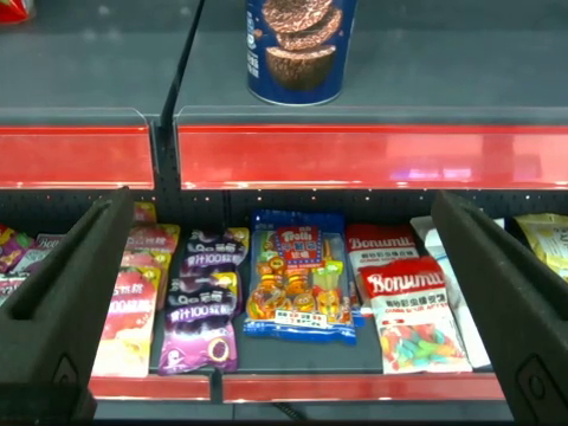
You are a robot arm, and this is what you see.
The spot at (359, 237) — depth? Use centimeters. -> 68.1 cm
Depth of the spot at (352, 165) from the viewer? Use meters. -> 0.293 m
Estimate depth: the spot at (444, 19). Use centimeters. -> 37.2 cm
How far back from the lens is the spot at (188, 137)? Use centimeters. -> 27.4 cm
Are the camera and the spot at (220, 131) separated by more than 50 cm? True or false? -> false
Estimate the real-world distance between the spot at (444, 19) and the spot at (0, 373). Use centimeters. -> 42.3 cm
